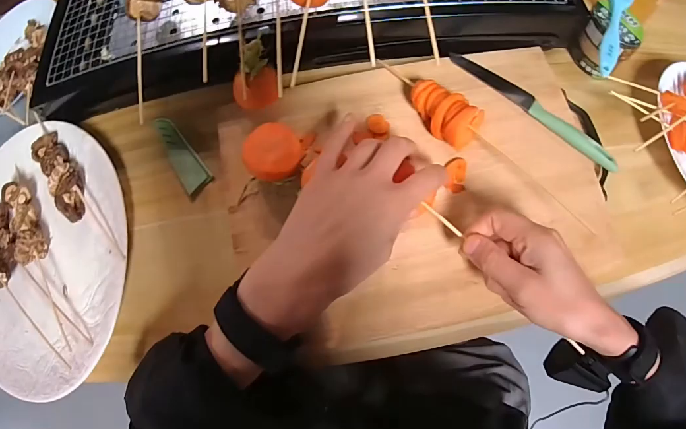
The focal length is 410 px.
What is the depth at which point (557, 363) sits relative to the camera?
11.00 inches

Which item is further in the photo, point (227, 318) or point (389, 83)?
point (389, 83)

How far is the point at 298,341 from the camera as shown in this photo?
0.259m

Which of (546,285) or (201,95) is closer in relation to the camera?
(546,285)

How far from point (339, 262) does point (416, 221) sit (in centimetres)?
11.1

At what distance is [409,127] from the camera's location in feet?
1.178

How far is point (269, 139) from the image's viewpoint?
12.76 inches

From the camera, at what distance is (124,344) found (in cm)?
33.8

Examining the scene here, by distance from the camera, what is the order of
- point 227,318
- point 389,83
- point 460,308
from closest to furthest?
point 227,318
point 460,308
point 389,83

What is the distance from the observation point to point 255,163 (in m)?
0.321

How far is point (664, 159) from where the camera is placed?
348mm

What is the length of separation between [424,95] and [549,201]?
147 millimetres

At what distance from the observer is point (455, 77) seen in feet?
1.189

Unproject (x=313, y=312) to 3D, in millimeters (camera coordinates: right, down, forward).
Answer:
(-18, 60, 242)

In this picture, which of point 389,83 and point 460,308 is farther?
point 389,83

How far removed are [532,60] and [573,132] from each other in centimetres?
9.0

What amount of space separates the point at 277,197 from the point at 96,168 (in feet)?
0.655

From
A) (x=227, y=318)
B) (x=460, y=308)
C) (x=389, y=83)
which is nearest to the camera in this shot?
(x=227, y=318)

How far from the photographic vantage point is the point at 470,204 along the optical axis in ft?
1.085

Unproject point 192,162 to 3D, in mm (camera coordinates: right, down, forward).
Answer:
(-146, -49, 372)

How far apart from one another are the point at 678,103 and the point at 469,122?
0.836 ft

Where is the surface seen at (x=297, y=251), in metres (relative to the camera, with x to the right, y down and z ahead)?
(-0.027, 0.022, 0.240)

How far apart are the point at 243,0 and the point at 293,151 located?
15.5 cm
